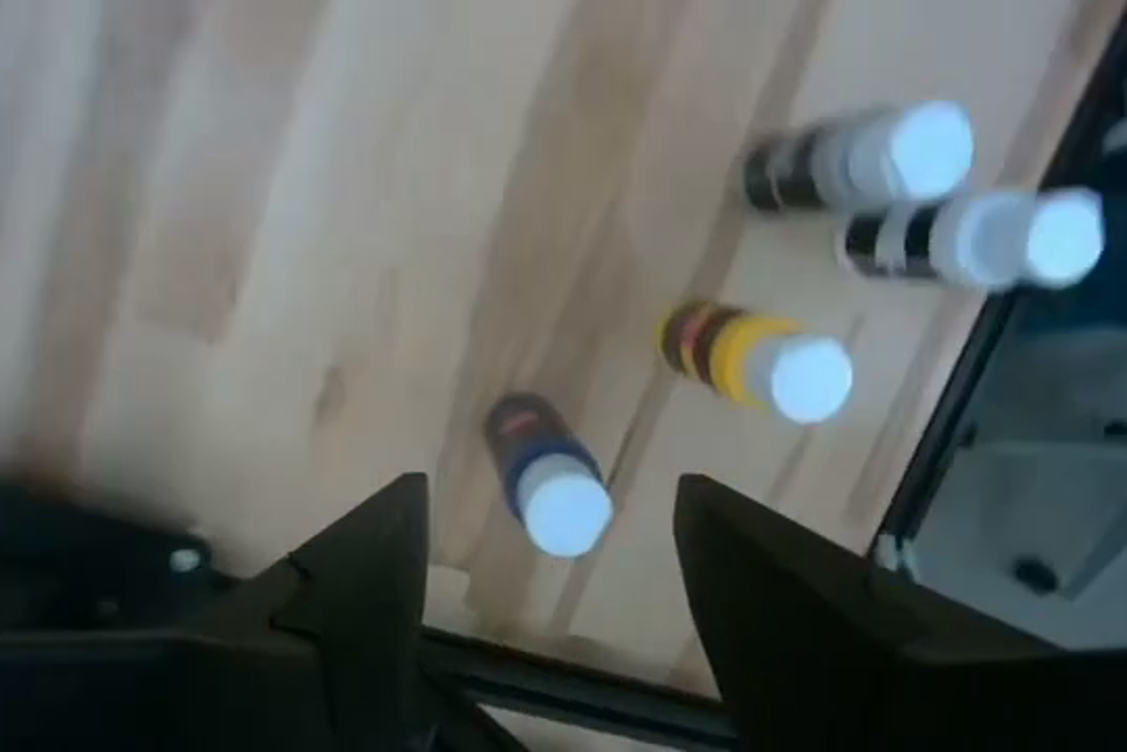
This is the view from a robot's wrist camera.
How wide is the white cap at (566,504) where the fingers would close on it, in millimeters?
26 mm
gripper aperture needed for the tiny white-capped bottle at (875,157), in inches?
About 1.2 in, judging by the image.
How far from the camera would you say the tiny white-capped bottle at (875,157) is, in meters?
0.205 m, roughly.
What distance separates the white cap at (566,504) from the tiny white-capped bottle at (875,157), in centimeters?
Approximately 14.1 cm.
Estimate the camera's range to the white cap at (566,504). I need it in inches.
Its depth is about 8.0 in.
